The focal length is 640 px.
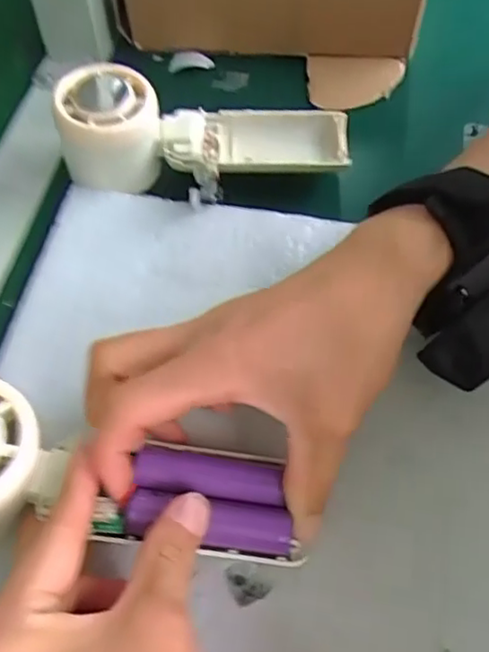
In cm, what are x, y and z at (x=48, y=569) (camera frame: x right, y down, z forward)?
(-6.3, 7.8, 20.6)

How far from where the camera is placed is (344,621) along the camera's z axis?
252 mm

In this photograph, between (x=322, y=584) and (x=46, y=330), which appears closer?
(x=322, y=584)

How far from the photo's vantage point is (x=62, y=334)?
0.334 metres

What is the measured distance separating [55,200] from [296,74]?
194 millimetres

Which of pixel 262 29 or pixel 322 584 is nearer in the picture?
pixel 322 584

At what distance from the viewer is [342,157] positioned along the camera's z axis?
1.182 ft

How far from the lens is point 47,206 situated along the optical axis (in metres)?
0.356

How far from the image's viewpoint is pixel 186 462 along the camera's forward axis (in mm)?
265

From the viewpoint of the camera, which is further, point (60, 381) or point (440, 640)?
point (60, 381)

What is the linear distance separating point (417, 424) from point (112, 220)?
0.641 feet

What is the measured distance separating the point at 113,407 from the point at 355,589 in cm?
12.2

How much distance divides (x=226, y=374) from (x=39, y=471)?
0.086m

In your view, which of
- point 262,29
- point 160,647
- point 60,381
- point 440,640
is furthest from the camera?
point 262,29

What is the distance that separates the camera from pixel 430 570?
0.261 metres

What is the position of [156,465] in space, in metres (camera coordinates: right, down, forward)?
(-0.036, 0.057, 0.261)

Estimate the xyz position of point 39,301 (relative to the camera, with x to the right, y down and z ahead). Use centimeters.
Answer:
(-10.9, -1.3, 33.9)

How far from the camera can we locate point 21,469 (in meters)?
0.234

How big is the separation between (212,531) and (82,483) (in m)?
0.055

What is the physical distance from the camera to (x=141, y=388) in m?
0.238

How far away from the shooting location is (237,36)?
43.7 cm

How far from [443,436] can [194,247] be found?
0.523 feet

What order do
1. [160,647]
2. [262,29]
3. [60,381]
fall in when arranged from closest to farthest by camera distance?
[160,647] → [60,381] → [262,29]
